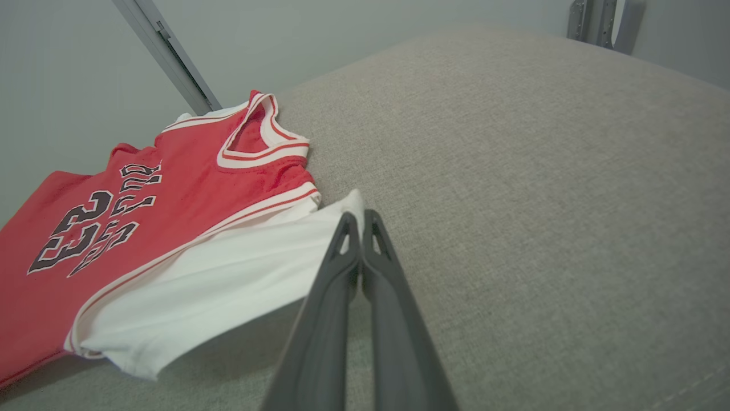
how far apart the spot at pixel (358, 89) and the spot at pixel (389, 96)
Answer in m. It comes to 0.055 m.
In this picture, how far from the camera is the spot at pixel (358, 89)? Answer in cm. Approximately 31.7 cm.
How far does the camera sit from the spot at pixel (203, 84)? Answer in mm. The spot at pixel (203, 84) sits about 648 mm away.
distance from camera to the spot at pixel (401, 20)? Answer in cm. 65.8 cm, roughly.
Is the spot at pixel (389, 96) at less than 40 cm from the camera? yes
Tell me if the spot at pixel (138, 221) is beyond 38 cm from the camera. no
